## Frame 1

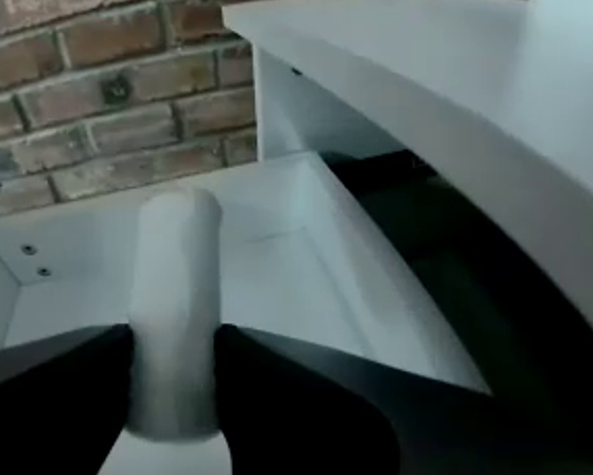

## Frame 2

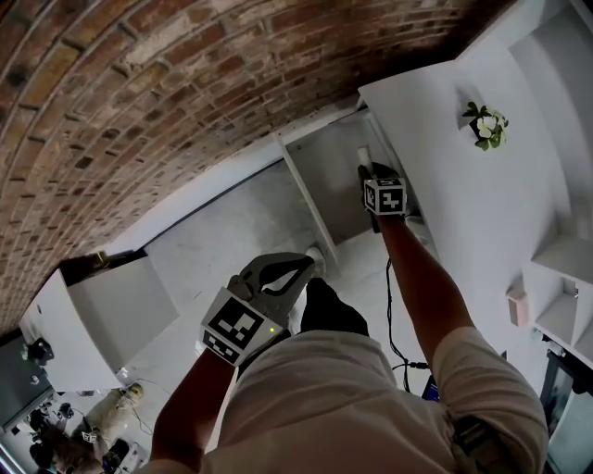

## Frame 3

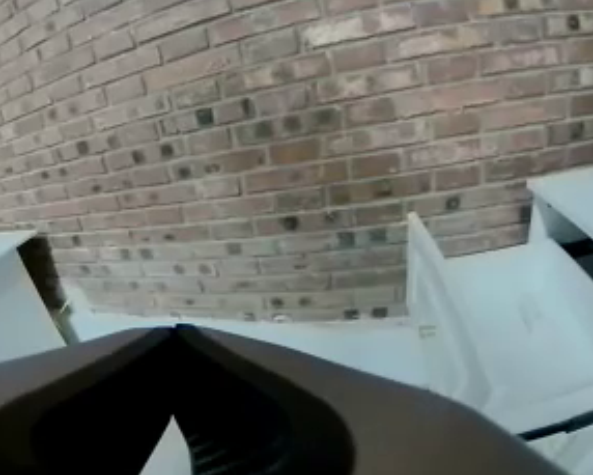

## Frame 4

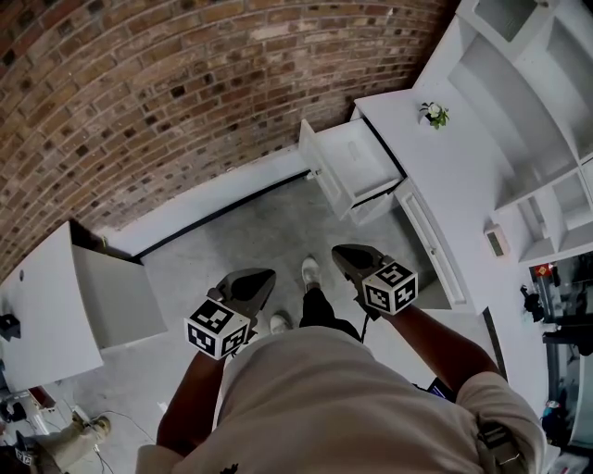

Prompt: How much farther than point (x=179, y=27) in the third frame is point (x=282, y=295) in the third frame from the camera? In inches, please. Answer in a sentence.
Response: Taking point (x=179, y=27) in the third frame as the reference, point (x=282, y=295) in the third frame is farther away by 14.0 inches.

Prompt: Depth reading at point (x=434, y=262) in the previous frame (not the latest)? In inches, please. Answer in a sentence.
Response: From where the picture was taken, point (x=434, y=262) in the previous frame (not the latest) is about 20.5 inches away.

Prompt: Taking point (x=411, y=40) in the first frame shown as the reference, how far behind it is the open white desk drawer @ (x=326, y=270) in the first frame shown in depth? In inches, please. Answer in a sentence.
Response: The depth of the open white desk drawer @ (x=326, y=270) in the first frame shown minus the depth of point (x=411, y=40) in the first frame shown comes out to 6.3 inches.

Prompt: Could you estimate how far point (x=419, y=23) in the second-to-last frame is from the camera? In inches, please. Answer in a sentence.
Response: Point (x=419, y=23) in the second-to-last frame is at a depth of 22.5 inches.

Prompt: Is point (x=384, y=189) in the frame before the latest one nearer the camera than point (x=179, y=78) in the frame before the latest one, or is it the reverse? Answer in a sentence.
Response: Of point (x=384, y=189) in the frame before the latest one and point (x=179, y=78) in the frame before the latest one, the camera is closer to point (x=179, y=78) in the frame before the latest one.

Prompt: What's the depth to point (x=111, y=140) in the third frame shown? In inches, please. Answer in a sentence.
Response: The camera is separated from point (x=111, y=140) in the third frame shown by 27.0 inches.

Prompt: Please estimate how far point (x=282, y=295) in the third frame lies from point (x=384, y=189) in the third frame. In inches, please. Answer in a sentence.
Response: The real-world distance between point (x=282, y=295) in the third frame and point (x=384, y=189) in the third frame is approximately 15.5 inches.

